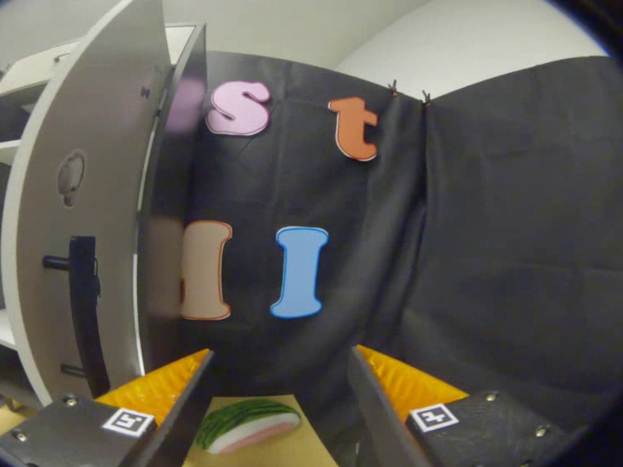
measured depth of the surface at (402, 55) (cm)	128.0
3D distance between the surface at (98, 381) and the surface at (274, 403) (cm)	61.8
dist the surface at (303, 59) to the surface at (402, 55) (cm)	108.4
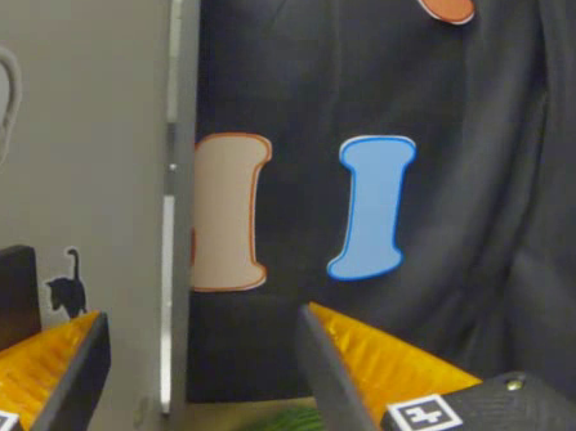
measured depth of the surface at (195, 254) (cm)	69.2
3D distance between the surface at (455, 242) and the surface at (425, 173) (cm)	18.7
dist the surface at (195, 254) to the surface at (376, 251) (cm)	34.8
